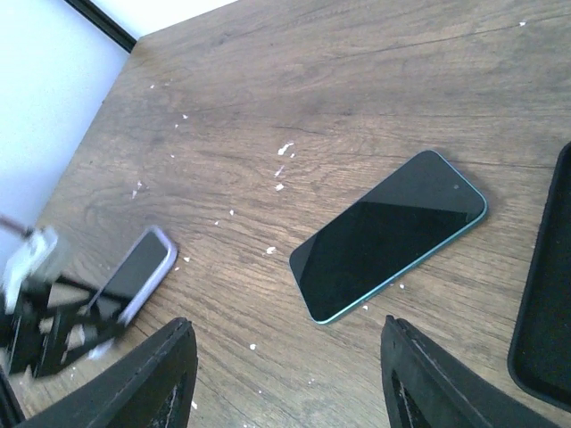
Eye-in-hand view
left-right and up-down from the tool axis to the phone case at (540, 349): 13 cm to the right; 7 cm down
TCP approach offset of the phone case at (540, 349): 6 cm
